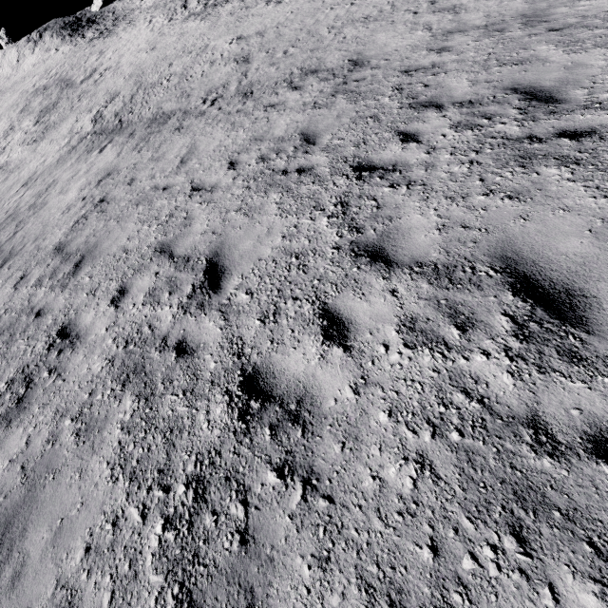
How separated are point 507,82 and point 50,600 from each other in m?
9.01

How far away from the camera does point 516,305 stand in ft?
9.14

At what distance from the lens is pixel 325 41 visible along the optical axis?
11328 mm

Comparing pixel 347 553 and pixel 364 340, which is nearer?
pixel 347 553

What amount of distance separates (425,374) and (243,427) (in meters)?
1.75

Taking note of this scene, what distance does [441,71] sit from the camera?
21.9 feet

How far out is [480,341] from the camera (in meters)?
2.69

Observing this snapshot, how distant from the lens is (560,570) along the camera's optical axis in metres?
1.70

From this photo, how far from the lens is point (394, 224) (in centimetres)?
406

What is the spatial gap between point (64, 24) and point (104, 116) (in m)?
57.2

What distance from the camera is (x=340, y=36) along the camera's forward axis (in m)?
11.0

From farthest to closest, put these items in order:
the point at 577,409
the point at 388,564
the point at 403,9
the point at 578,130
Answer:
the point at 403,9 > the point at 578,130 > the point at 577,409 > the point at 388,564

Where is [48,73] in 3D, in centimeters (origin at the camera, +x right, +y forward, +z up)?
(-3225, 3844, 2913)

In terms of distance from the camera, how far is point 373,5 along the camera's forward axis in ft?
38.8

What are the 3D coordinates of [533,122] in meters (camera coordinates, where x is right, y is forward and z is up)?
(3.37, 4.46, 2.67)

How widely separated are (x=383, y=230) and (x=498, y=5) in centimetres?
886

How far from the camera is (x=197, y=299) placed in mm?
4484

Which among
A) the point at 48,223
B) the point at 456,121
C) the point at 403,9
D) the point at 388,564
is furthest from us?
the point at 403,9

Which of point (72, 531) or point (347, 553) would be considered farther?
point (72, 531)

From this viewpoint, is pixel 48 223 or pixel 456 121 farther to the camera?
pixel 48 223

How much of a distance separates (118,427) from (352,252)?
11.4 ft

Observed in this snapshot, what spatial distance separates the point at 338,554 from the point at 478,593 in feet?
2.72

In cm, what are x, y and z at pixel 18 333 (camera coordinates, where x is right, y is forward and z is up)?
(-532, 566, -56)
